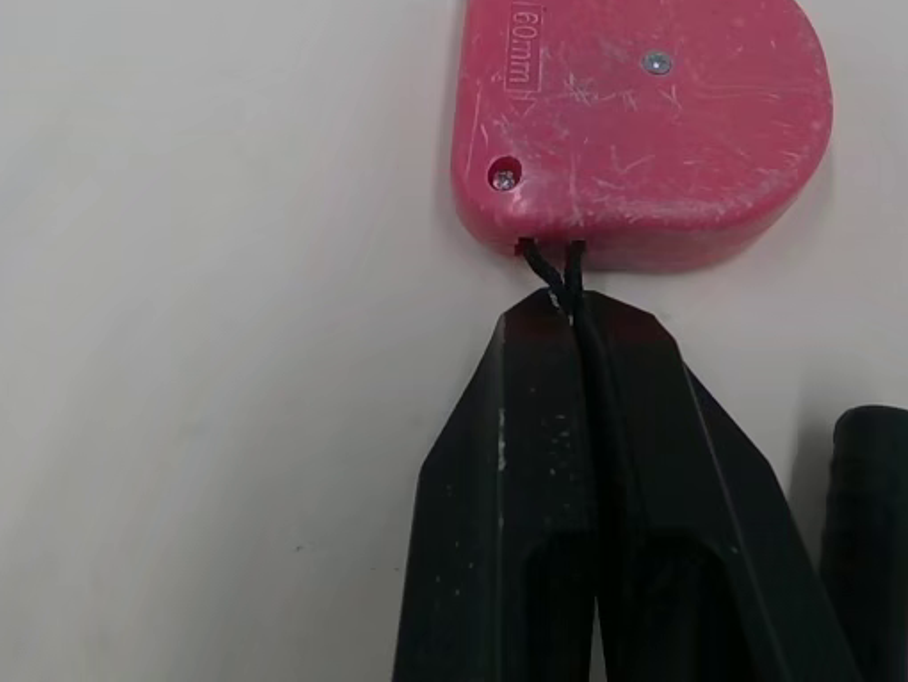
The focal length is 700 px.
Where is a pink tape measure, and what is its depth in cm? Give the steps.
Pixel: (647, 93)
Edge pixels: (456, 91), (833, 110)
Span in the image = √((833 − 456)² + (110 − 91)²) = 377 px
Actual span ≈ 5.7 cm
Depth = focal length × actual span / span in the image = 700 × 5.7 / 377 = 10.6 cm
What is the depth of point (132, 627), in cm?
8.5
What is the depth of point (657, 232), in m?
0.095
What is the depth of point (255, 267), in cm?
10.7
